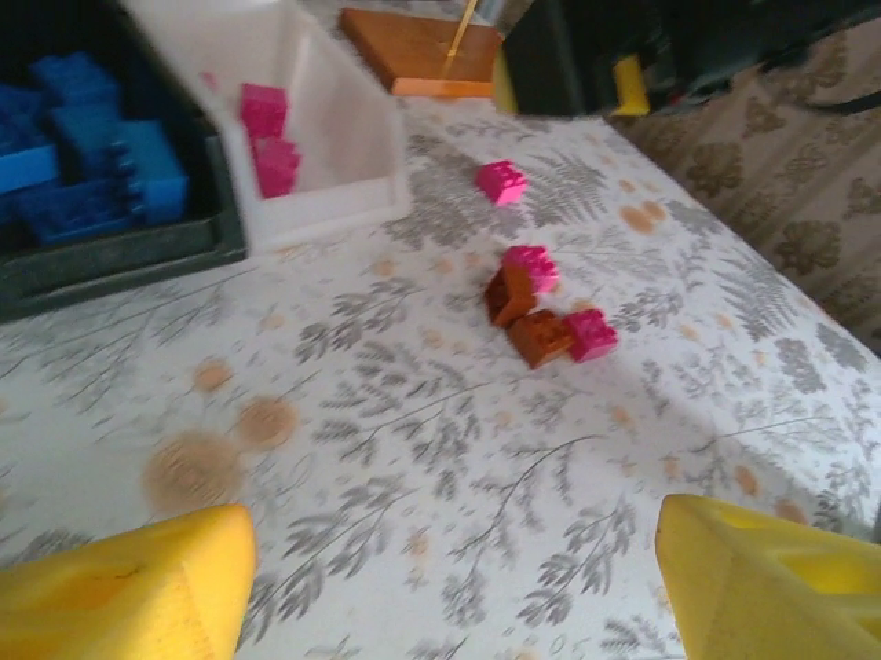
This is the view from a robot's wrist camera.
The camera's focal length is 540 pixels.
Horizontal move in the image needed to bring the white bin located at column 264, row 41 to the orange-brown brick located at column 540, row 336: right.
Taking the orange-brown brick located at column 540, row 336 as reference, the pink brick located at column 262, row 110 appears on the left side in the photo.
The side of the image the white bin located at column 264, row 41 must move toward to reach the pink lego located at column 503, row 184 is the right.
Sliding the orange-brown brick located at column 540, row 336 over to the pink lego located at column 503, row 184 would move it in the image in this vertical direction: up.
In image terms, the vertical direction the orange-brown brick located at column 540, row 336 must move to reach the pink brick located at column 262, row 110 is up.
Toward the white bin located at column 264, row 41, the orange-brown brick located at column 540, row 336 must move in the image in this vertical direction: up.
